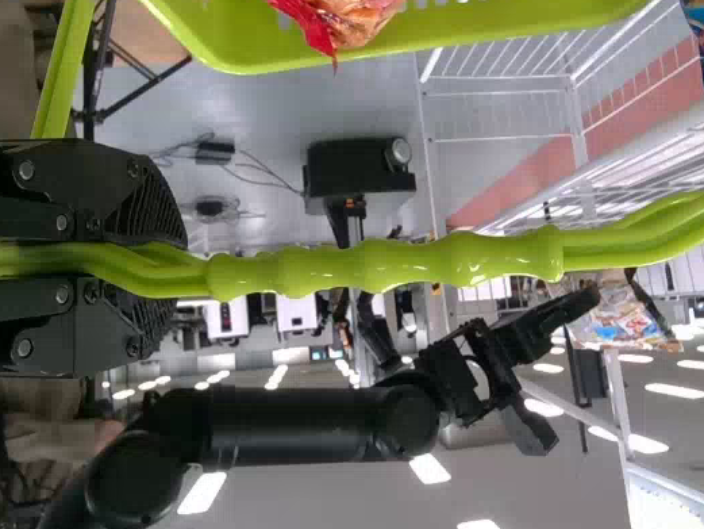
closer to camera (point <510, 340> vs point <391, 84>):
point <510, 340>
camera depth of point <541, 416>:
0.62 meters
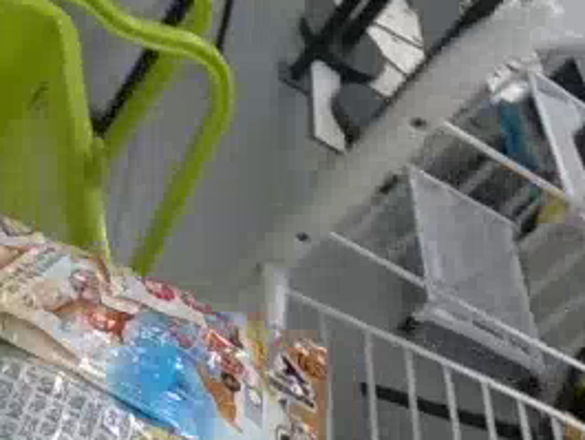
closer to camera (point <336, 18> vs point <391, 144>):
point <391, 144>
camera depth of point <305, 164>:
2.21 meters
